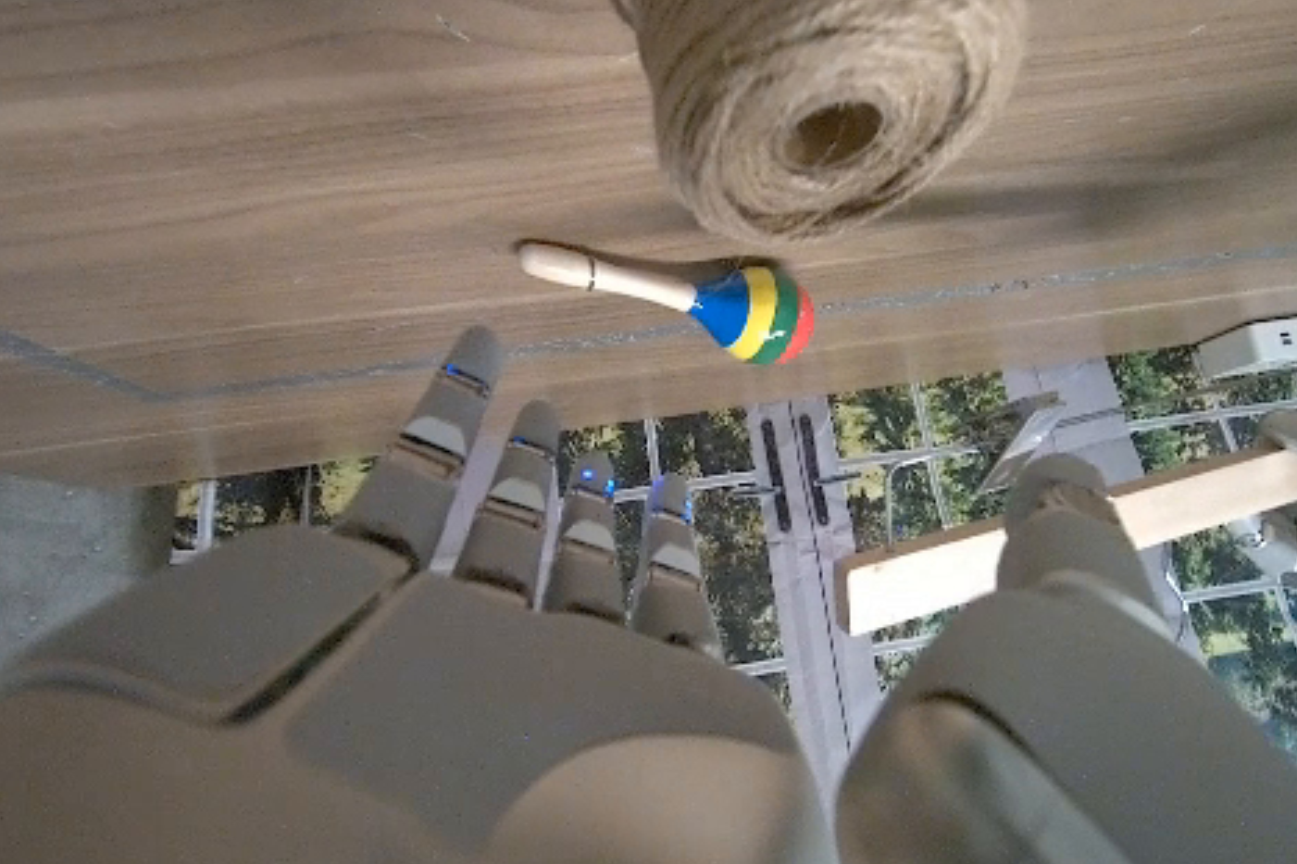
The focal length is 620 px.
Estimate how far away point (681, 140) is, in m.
0.12
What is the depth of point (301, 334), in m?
0.39
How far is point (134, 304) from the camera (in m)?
0.33
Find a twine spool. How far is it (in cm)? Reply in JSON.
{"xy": [826, 54], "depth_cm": 10.1}
